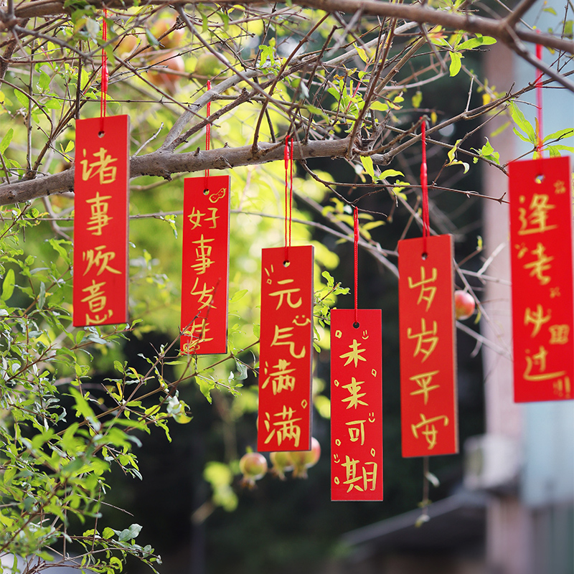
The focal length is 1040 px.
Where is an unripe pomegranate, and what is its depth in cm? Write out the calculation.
Pixel: (305, 459)
Edge pixels: (293, 476), (318, 440)
Size in pixels = sqrt((318 - 293)^2 + (476 - 440)^2) = 44 px
Real size: about 3.3 cm
Distance = focal length * real size / size in pixels = 1040 * 3.3 / 44 = 78.0 cm
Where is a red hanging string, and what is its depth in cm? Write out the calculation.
Pixel: (425, 188)
Edge pixels: (423, 119), (426, 251)
Size in pixels = sqrt((426 - 423)^2 + (251 - 119)^2) = 132 px
Real size: about 6.8 cm
Distance = focal length * real size / size in pixels = 1040 * 6.8 / 132 = 53.6 cm
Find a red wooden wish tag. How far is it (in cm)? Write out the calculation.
Pixel: (426, 347)
Edge pixels: (426, 237), (428, 455)
Size in pixels = sqrt((428 - 426)^2 + (455 - 237)^2) = 218 px
Real size: about 10.6 cm
Distance = focal length * real size / size in pixels = 1040 * 10.6 / 218 = 50.6 cm
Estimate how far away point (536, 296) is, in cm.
49.0
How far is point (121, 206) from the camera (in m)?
0.526
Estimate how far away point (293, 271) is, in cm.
54.4
